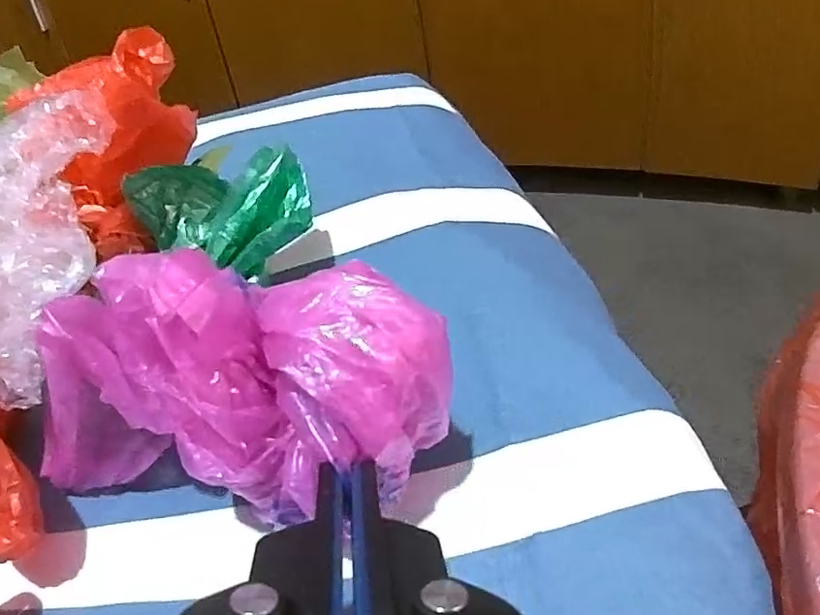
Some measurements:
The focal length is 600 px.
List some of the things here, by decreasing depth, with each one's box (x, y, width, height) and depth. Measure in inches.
green plastic bag: [123, 146, 190, 132]; 8.2 in
red plastic bag: [7, 27, 189, 233]; 6.8 in

